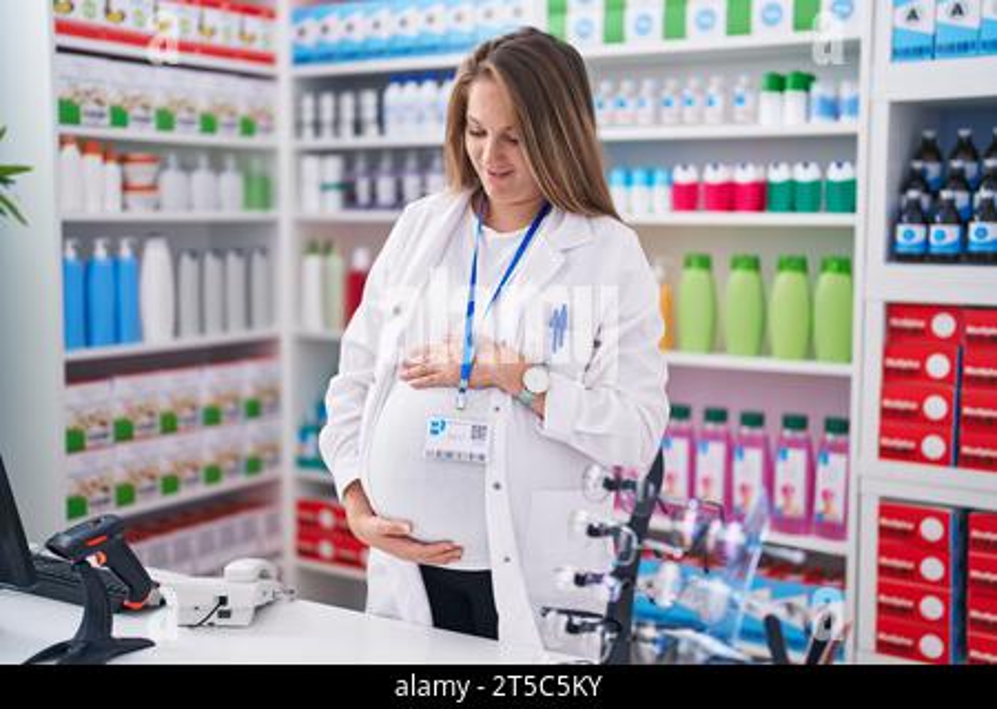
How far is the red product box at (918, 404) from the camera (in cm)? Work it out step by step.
Opposite edges: (880, 398), (956, 405)
True span ≈ 20.1 cm
Apparent span = √((956 - 880)² + (405 - 398)²) = 76 px
Focal length ≈ 1190 px
Distance from the camera = focal length · true span / apparent span = 1190 · 20.1 / 76 = 314.7 cm
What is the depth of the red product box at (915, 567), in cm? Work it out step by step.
Opposite edges: (876, 557), (953, 570)
True span ≈ 20.6 cm
Apparent span = √((953 - 876)² + (570 - 557)²) = 78 px
Distance from the camera = focal length · true span / apparent span = 1190 · 20.6 / 78 = 314.3 cm
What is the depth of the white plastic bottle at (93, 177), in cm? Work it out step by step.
Opposite edges: (91, 141), (93, 213)
True span ≈ 22.1 cm
Apparent span = √((93 - 91)² + (213 - 141)²) = 72 px
Distance from the camera = focal length · true span / apparent span = 1190 · 22.1 / 72 = 365.3 cm
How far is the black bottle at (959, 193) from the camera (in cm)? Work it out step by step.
Opposite edges: (950, 162), (967, 219)
True span ≈ 15.4 cm
Apparent span = √((967 - 950)² + (219 - 162)²) = 59 px
Distance from the camera = focal length · true span / apparent span = 1190 · 15.4 / 59 = 310.6 cm
